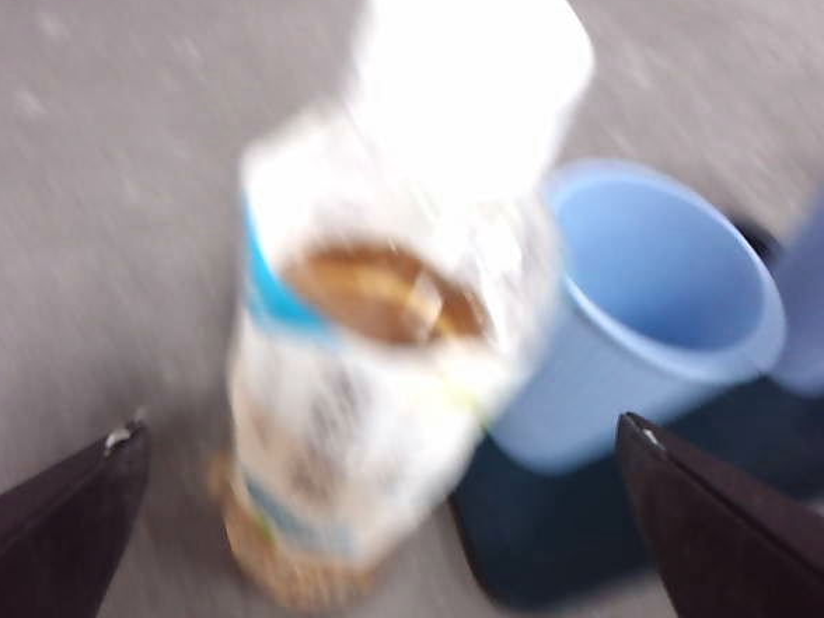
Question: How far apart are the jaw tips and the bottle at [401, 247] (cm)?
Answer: Something like 4.1 cm.

